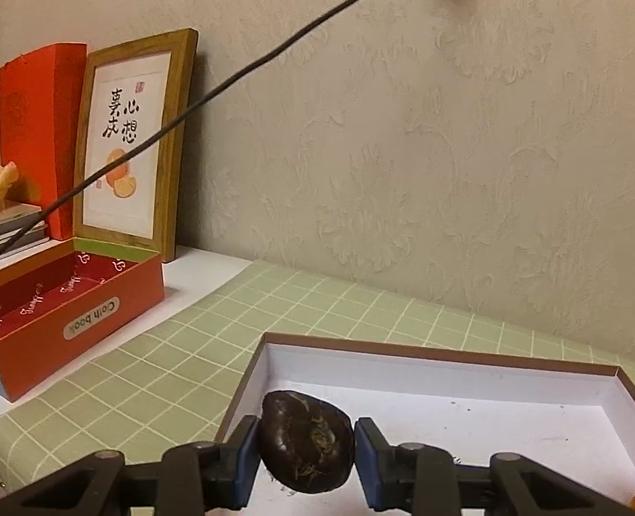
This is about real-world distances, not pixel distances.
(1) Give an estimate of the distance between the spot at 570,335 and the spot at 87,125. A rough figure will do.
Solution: around 0.81m
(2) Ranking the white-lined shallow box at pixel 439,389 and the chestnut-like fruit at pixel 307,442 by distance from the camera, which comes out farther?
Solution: the white-lined shallow box
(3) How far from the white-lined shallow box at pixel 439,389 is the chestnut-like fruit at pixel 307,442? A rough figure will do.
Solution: around 0.25m
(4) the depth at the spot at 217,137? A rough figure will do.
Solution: around 0.62m
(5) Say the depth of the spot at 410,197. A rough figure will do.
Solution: around 0.53m
